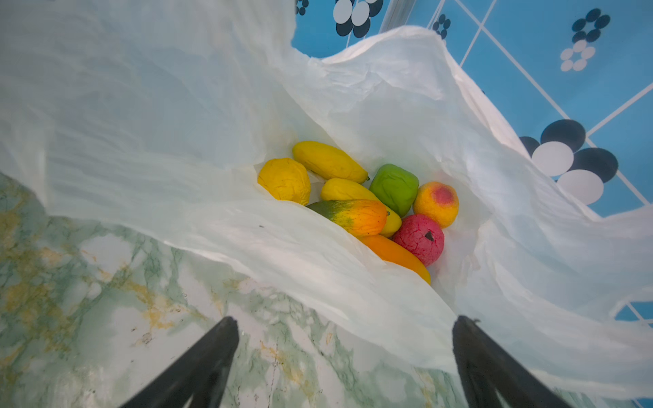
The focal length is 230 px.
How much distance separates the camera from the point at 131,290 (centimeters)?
Its depth is about 23.6 centimeters.

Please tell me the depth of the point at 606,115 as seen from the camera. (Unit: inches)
12.7 inches, roughly.

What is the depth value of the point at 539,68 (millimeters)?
Depth: 371 millimeters.

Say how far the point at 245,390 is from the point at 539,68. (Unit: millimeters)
Somewhere around 580 millimeters.

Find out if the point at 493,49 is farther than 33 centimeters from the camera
Yes.

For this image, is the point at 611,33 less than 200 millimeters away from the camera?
No.

